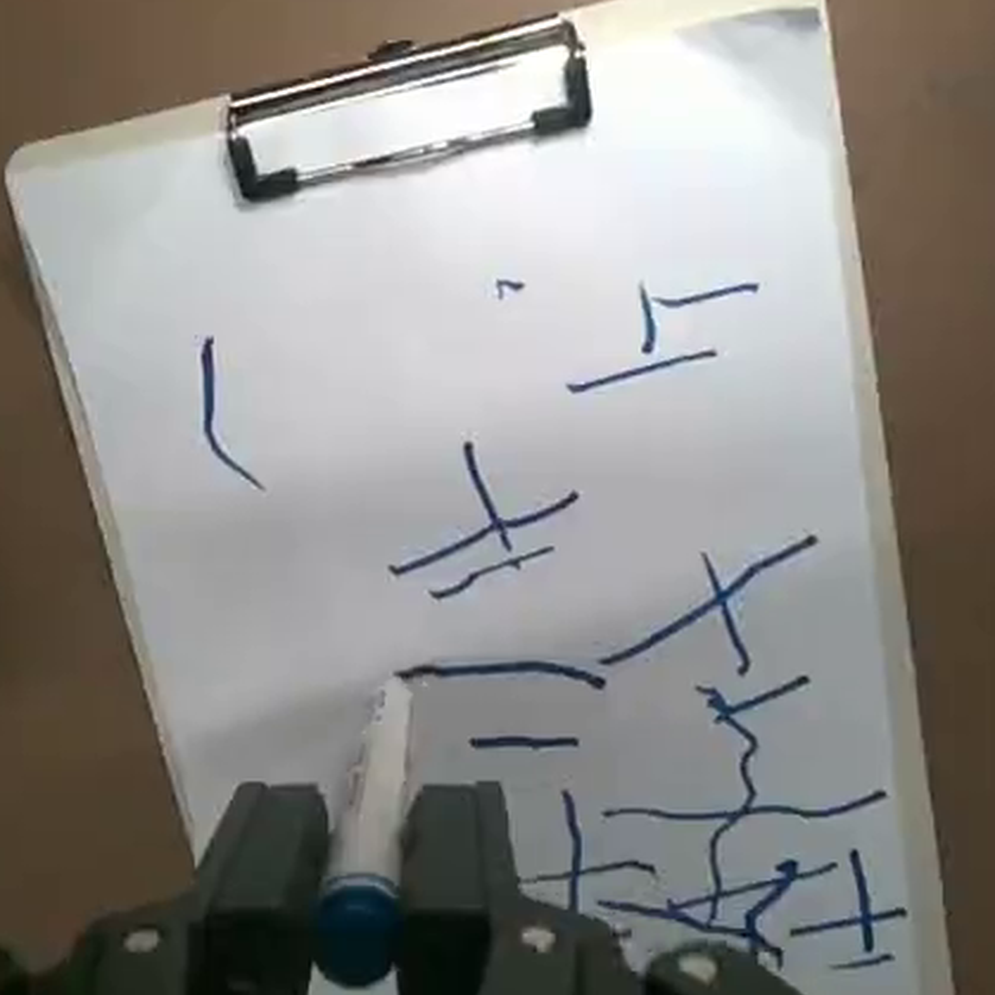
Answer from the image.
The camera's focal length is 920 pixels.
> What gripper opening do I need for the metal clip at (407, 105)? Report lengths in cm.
3.1 cm.
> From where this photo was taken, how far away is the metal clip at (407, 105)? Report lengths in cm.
24.1 cm.
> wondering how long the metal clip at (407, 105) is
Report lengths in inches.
3.8 in.
